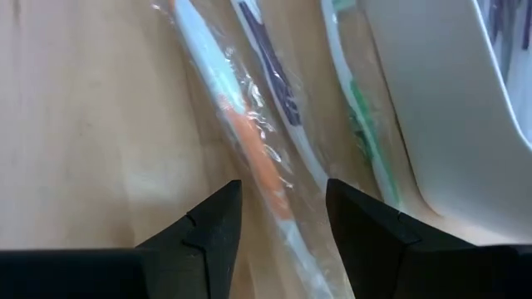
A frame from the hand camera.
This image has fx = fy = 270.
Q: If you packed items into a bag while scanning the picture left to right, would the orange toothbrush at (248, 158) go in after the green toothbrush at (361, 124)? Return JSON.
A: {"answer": "no"}
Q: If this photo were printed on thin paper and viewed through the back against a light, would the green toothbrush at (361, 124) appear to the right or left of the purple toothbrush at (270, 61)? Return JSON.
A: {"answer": "left"}
